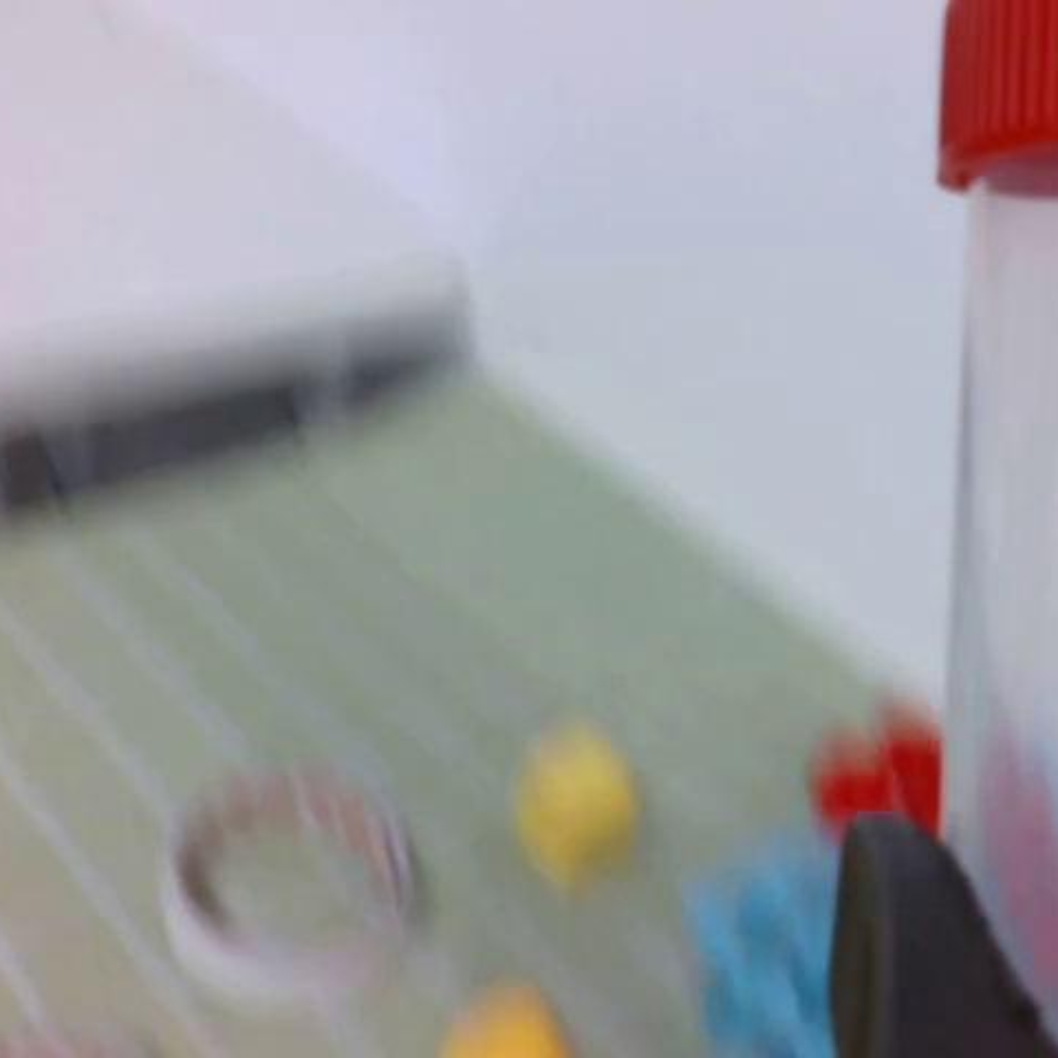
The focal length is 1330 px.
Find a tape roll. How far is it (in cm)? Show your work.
Pixel: (263, 970)
Edge pixels: (165, 898), (413, 879)
Span in the image = sqrt((413 - 165)**2 + (898 - 879)**2) = 249 px
Actual span ~ 9.3 cm
Distance from the camera = focal length * actual span / span in the image = 1330 * 9.3 / 249 = 49.7 cm
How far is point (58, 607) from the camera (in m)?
0.602
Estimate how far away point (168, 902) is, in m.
0.483
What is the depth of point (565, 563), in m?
0.703
